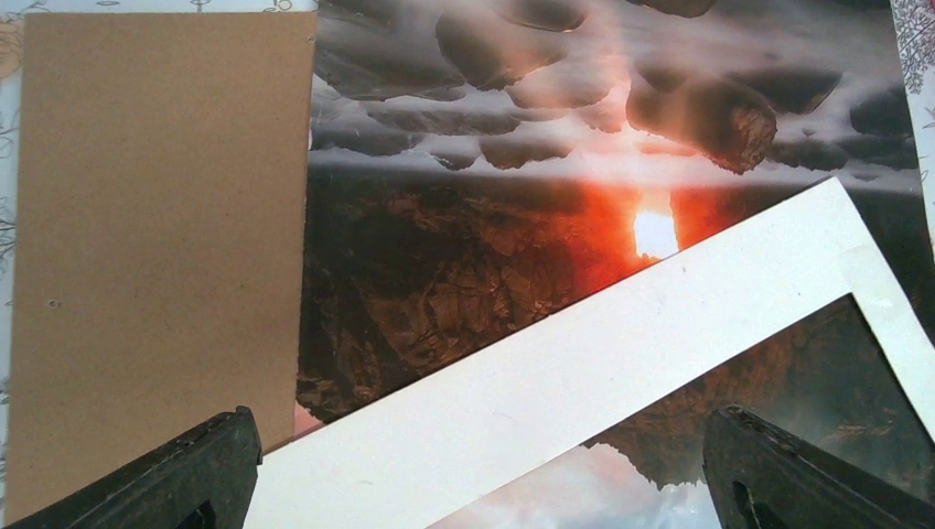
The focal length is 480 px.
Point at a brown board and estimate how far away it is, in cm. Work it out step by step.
Pixel: (163, 148)
Endpoints: (17, 262), (301, 273)
Size in pixels = √((301 − 17)² + (273 − 262)²) = 284 px
Physical size ≈ 10.3 cm
Distance = focal length × physical size ÷ size in pixels = 480 × 10.3 ÷ 284 = 17.4 cm
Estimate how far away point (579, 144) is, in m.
0.21
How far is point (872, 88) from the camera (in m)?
0.24
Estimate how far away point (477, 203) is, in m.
0.20
